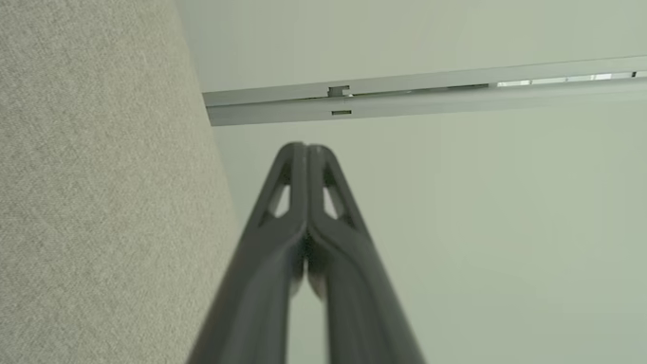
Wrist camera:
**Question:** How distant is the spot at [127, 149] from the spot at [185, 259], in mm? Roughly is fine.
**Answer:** 95 millimeters

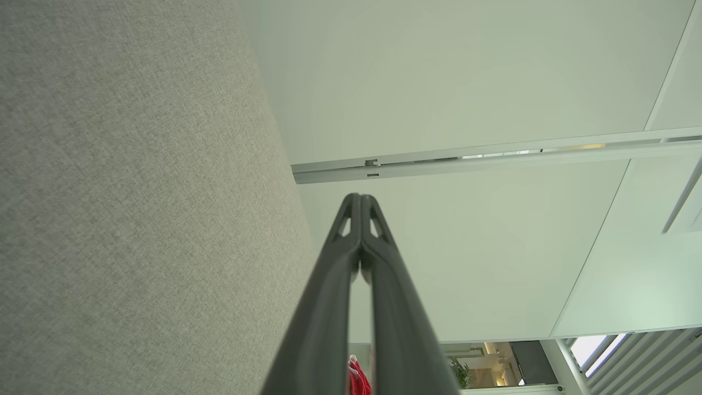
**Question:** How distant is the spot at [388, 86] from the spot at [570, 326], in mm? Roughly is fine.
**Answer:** 1330 millimeters

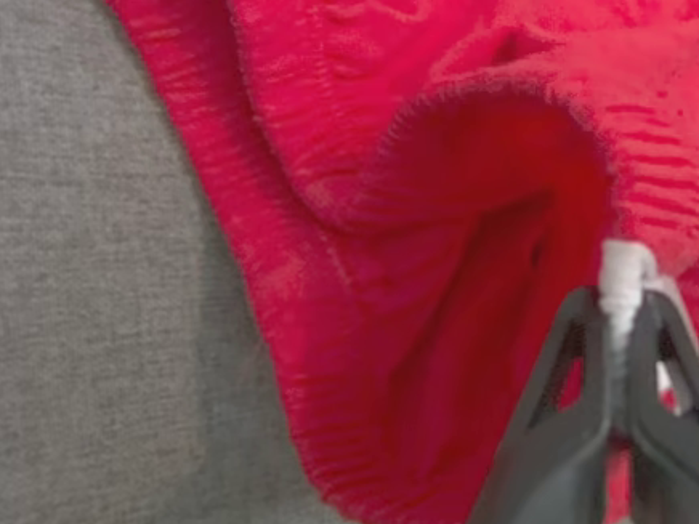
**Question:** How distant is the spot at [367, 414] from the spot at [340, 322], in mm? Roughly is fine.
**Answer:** 19 millimeters

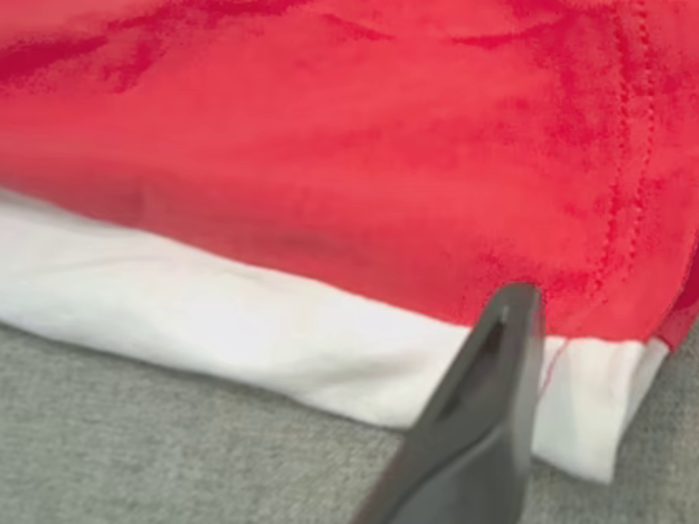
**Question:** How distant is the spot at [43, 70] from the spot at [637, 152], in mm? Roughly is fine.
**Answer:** 134 millimeters

